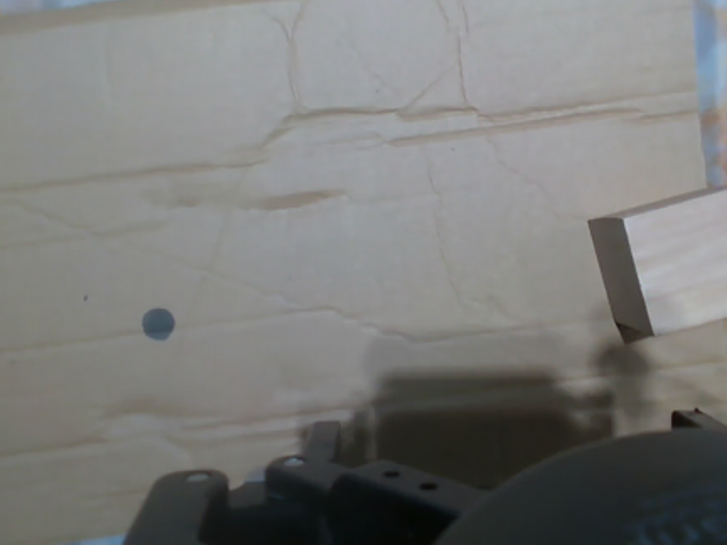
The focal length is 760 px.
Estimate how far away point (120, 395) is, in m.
0.42
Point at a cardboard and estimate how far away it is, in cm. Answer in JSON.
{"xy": [306, 162], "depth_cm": 42.1}
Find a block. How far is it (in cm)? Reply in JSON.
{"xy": [677, 247], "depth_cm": 36.3}
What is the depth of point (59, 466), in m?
0.42
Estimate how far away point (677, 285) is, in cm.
36.4
